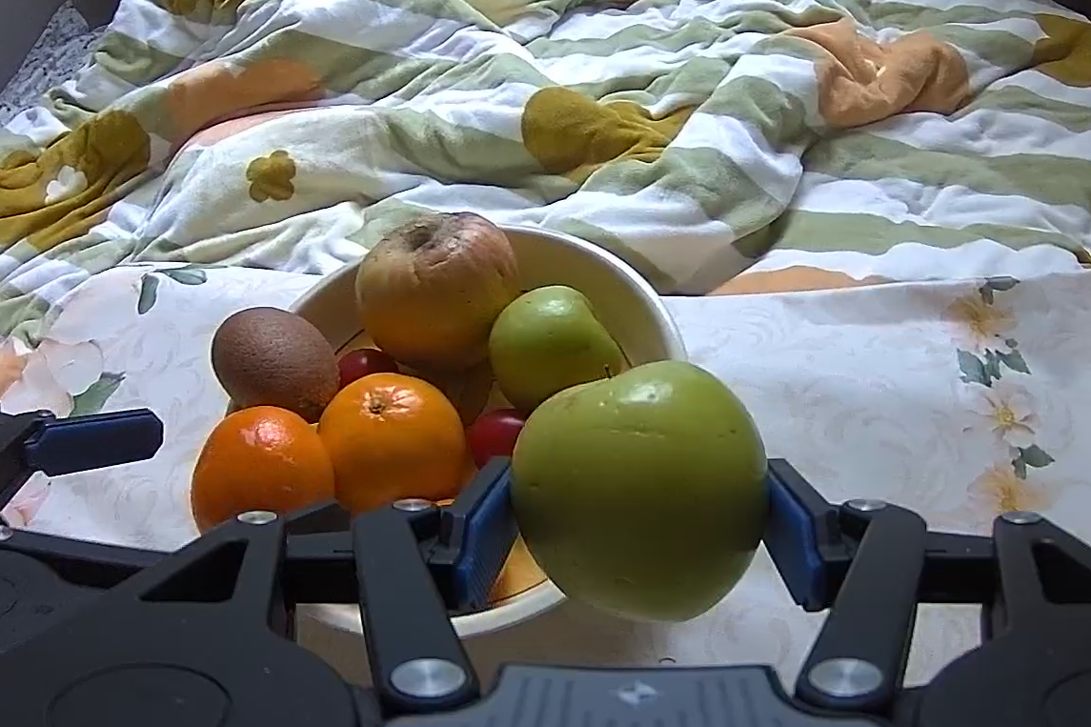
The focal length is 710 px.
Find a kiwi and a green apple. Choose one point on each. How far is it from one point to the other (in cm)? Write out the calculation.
Kiwi: at (272, 356), depth ~ 24.4 cm
Green apple: at (636, 473), depth ~ 11.3 cm
Offset across the image ~ 13.7 cm
Depth offset = 24.4 - 11.3 = 13.1 cm
Distance = sqrt(offset across the image**2 + depth offset**2) = sqrt(13.7**2 + 13.1**2) = 19.0 cm
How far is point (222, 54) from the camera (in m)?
0.835
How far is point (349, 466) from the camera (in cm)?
23.5
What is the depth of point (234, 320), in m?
0.253
